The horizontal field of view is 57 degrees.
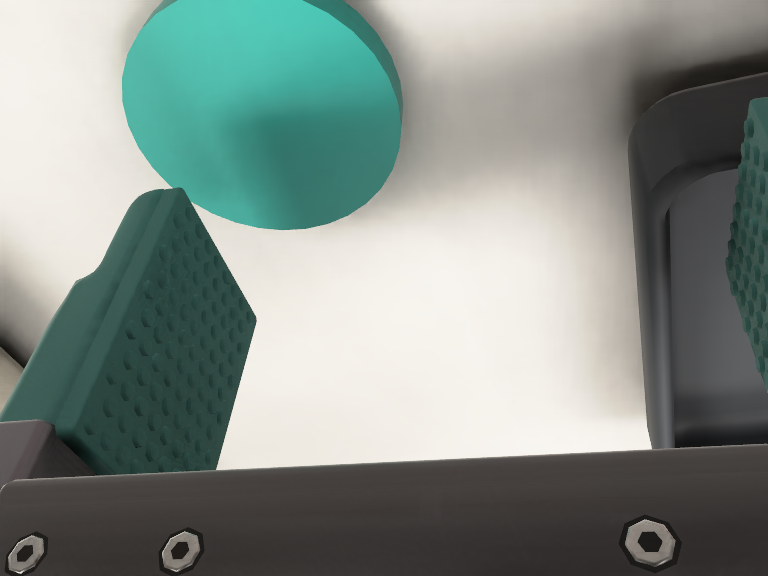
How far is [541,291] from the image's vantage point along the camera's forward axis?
0.18 m

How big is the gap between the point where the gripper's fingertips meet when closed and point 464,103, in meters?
0.03

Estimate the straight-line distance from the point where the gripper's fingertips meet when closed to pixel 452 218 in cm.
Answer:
3.7

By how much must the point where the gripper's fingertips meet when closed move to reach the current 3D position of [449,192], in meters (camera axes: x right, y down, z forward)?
(0.001, -0.011, 0.031)

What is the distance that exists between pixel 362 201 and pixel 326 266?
3.2 cm

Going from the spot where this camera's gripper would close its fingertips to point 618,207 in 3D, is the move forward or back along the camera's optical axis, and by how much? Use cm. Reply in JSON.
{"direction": "forward", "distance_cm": 3.0}

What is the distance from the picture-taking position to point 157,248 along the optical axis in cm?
11.8

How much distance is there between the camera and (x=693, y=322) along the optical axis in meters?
0.17

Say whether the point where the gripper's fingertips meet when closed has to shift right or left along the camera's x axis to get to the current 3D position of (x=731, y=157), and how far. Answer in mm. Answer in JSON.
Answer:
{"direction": "right", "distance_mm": 43}

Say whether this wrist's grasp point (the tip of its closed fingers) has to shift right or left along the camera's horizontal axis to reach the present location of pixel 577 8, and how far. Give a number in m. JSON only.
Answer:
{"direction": "right", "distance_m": 0.022}

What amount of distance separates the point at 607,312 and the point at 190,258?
0.11 m

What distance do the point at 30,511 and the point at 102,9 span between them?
0.323ft

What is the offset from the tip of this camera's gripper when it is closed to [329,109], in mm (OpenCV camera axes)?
(-24, -24, 8)

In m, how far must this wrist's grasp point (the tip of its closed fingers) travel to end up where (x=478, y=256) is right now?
0.05

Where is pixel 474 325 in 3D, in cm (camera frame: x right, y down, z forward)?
(2.5, 1.0, 19.4)

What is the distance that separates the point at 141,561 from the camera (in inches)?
2.71

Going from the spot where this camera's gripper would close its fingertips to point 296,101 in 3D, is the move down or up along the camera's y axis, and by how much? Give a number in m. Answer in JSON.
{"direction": "up", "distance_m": 0.025}

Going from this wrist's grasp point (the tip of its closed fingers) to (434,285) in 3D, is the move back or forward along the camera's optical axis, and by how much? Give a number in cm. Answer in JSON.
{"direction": "forward", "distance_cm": 5.3}

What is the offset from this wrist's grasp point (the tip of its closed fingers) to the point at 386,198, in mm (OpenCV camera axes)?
(-13, -10, 33)

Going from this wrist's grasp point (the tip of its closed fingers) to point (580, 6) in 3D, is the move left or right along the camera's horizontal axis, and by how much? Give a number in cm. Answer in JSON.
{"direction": "right", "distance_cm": 2.2}
